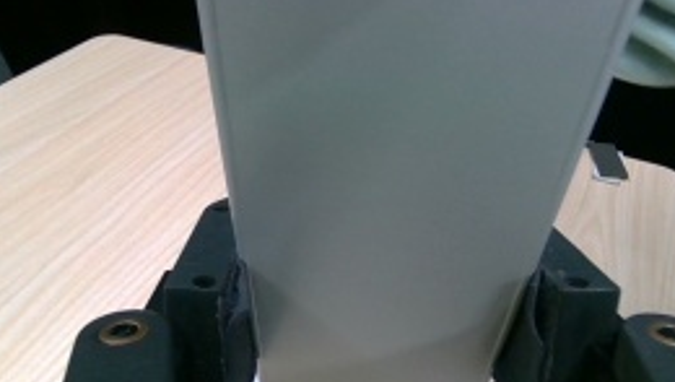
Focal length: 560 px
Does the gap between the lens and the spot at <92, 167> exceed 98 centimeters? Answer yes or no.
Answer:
No
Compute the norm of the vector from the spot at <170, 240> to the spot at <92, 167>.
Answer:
11.5 centimeters
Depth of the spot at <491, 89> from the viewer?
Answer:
Around 6.4 centimeters.
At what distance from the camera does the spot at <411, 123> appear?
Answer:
Depth: 6.7 centimeters.
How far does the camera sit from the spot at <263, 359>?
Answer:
It's roughly 9.5 centimeters from the lens.
